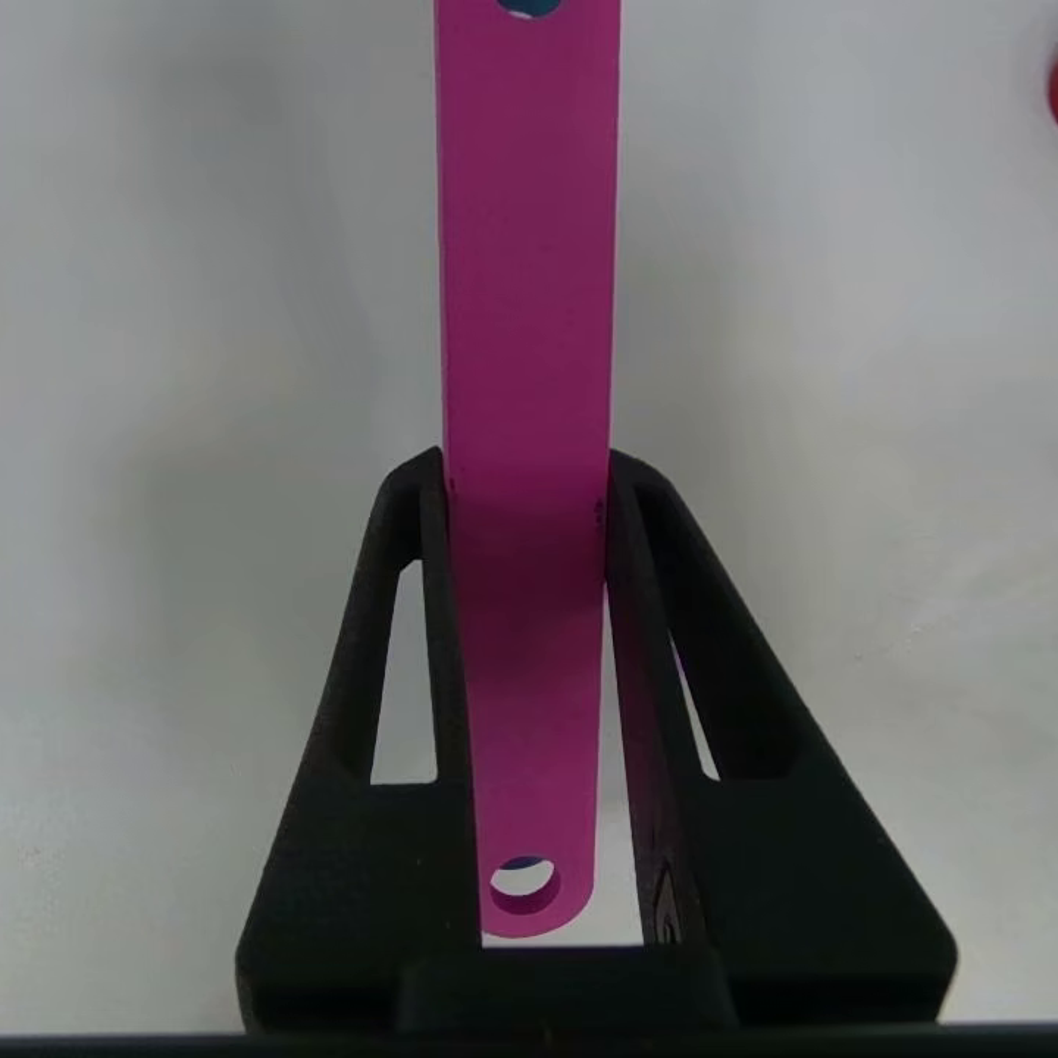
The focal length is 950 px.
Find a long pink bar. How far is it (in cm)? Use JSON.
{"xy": [528, 294], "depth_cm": 11.1}
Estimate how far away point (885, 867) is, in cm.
7.1
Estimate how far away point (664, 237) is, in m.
0.159
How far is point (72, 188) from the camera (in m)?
0.155
